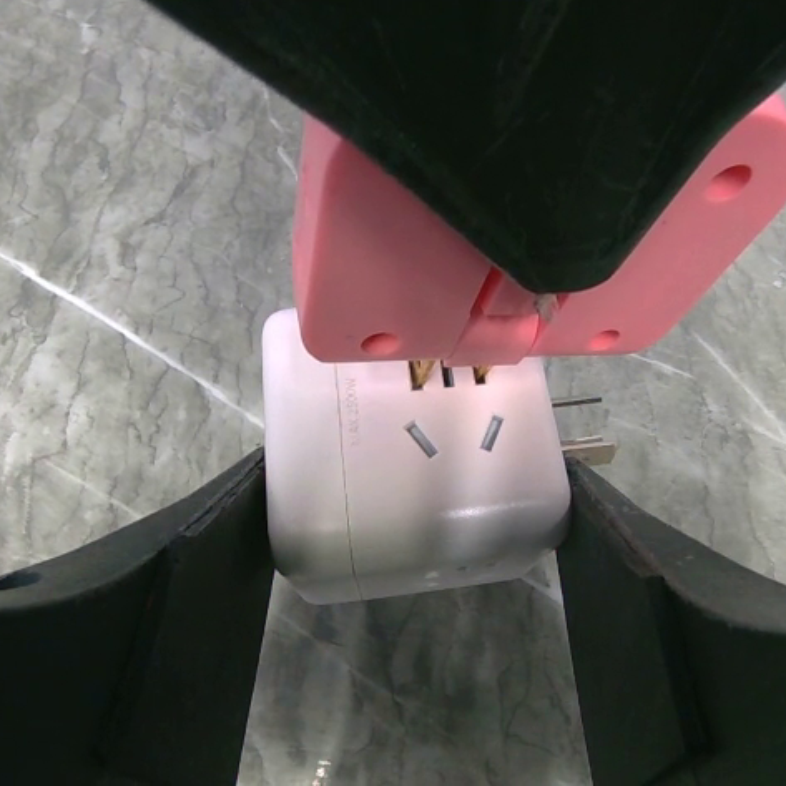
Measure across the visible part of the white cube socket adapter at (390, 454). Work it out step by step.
Real size ≈ 5.6 cm
Edge pixels: (265, 458), (559, 449)
Size in the image = √((559 - 265)² + (458 - 449)²) = 294 px
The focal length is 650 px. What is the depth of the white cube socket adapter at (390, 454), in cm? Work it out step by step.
Distance = focal length × real size / size in the image = 650 × 5.6 / 294 = 12.4 cm
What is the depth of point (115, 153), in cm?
22.7
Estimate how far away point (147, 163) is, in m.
0.226
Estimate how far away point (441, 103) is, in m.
0.056
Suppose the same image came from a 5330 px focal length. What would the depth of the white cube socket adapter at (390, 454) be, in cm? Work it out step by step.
Distance = focal length × real size / size in the image = 5330 × 5.6 / 294 = 101.5 cm
